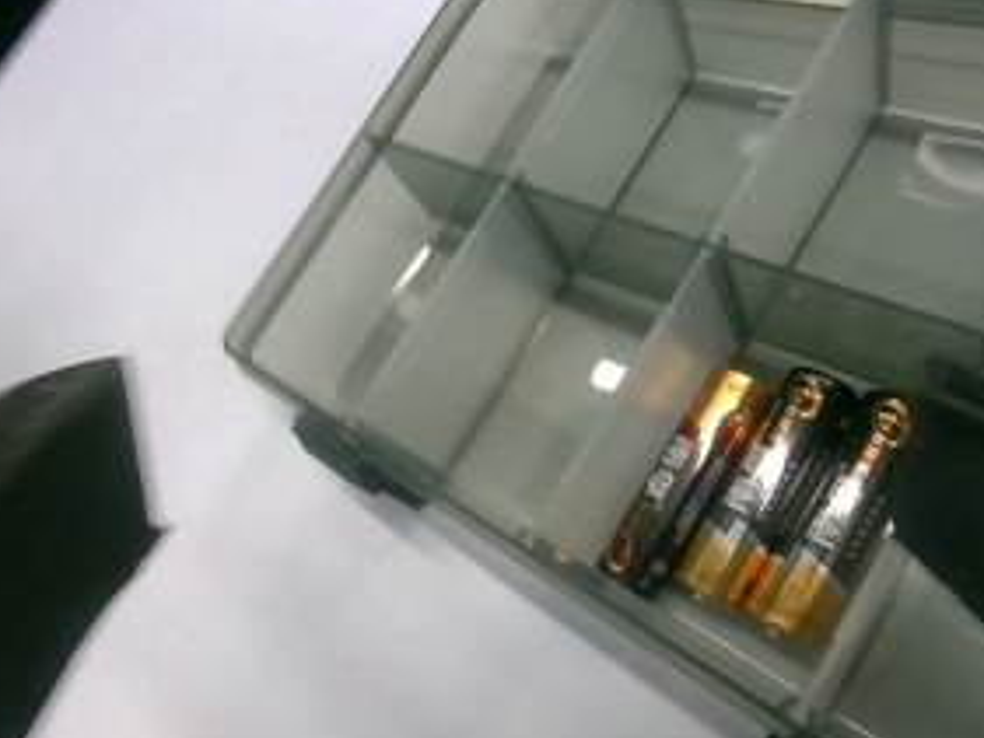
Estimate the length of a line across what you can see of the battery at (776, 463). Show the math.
Actual span ≈ 5.1 cm
Edge pixels: (700, 601), (826, 374)
Span in pixels = sqrt((826 - 700)^2 + (601 - 374)^2) = 260 px
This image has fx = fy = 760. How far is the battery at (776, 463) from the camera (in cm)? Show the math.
Depth = focal length * actual span / span in pixels = 760 * 5.1 / 260 = 14.9 cm
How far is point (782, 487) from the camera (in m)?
0.144
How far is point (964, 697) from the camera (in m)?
0.130
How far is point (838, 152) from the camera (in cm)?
16.5
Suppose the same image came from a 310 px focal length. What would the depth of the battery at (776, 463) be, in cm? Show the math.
Depth = focal length * actual span / span in pixels = 310 * 5.1 / 260 = 6.1 cm
